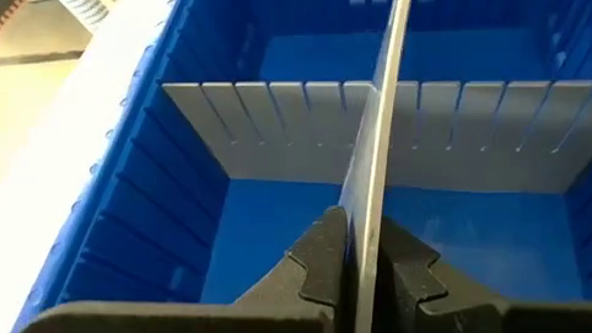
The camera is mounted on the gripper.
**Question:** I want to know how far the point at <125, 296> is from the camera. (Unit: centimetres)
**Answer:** 33.0 cm

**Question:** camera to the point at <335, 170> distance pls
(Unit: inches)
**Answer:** 16.1 in

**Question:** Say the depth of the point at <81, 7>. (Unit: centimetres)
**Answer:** 163.8 cm

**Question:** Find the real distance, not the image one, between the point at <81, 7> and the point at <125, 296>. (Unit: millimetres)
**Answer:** 1681 mm

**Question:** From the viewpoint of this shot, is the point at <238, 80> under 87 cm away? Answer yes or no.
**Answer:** yes

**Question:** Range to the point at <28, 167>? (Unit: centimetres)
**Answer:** 73.4 cm

